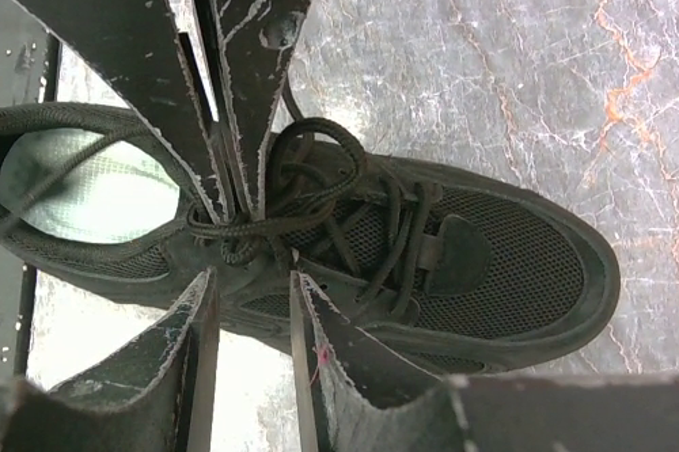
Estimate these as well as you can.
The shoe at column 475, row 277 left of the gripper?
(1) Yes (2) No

2

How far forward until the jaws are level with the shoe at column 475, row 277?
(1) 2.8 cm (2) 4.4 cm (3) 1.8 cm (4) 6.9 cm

1

